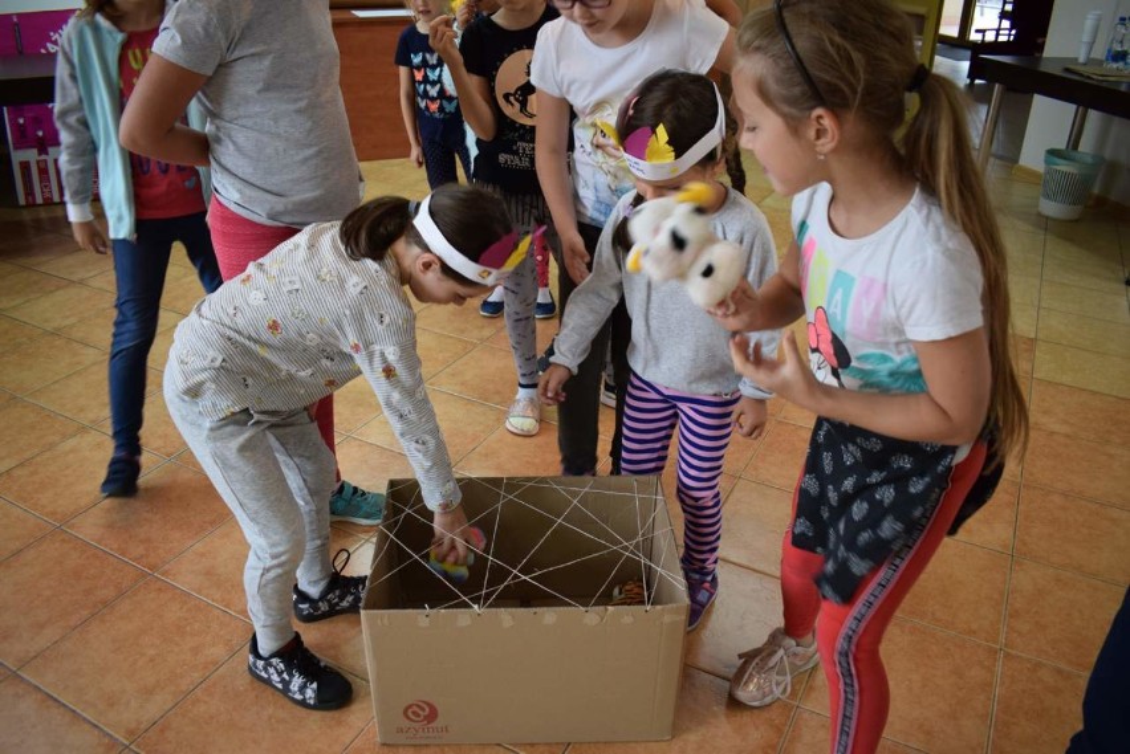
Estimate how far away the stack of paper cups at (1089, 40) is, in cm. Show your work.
Endpoints: (1095, 10), (1083, 63)
Actual span ≈ 24.1 cm
Span in the image = √((1095 − 1083)² + (63 − 10)²) = 54 px
Focal length ≈ 870 px
Depth = focal length × actual span ÷ span in the image = 870 × 24.1 ÷ 54 = 388.3 cm
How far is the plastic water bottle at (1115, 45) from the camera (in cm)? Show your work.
Endpoints: (1122, 15), (1122, 68)
Actual span ≈ 23.2 cm
Span in the image = 68 − 15 = 53 px
Depth = focal length × actual span ÷ span in the image = 870 × 23.2 ÷ 53 = 380.8 cm
